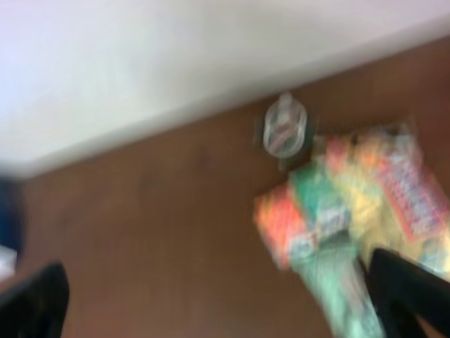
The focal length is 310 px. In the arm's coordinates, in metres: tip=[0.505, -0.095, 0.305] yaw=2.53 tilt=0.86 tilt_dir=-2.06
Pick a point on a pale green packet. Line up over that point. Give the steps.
Pale green packet: pixel (327, 270)
Spot straight below the gripper: (246, 298)
Error right in the image ≈ 0.095 m
Error up in the image ≈ 0.029 m
Image right, in the arm's axes = (cos(yaw), sin(yaw)) = (cos(2.53), sin(2.53)) = (-0.819, 0.574)
Image up, in the arm's axes = (-sin(yaw), cos(yaw)) = (-0.574, -0.819)
Move = error right · image right + error up · image up = 0.095 · (-0.819, 0.574) + 0.029 · (-0.574, -0.819) = (-0.094, 0.031) m
New position = tip + move = (0.505, -0.095) + (-0.094, 0.031) = (0.411, -0.064) m
Length of the move = √((-0.094)² + 0.031²) = 0.099 m
Lined up already (within 0.02 m)? 0.099 ≥ 0.02, so no
